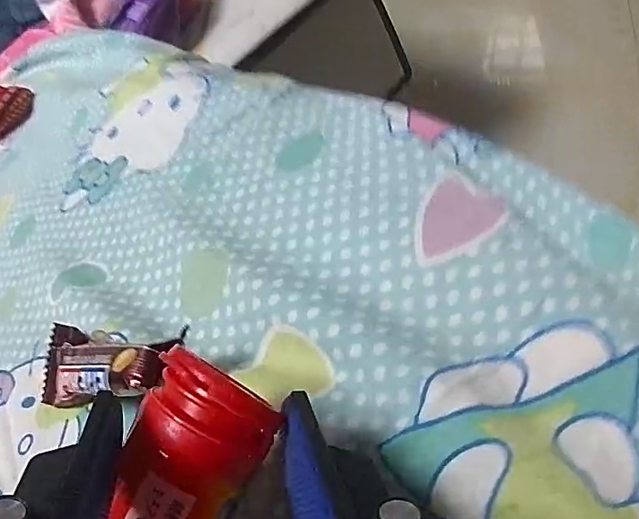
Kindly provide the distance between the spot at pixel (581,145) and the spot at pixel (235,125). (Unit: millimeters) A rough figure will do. It's about 792 millimetres.
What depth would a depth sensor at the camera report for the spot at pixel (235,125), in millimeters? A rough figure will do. 238 millimetres, roughly.
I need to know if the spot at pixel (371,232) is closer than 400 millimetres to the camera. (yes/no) Yes
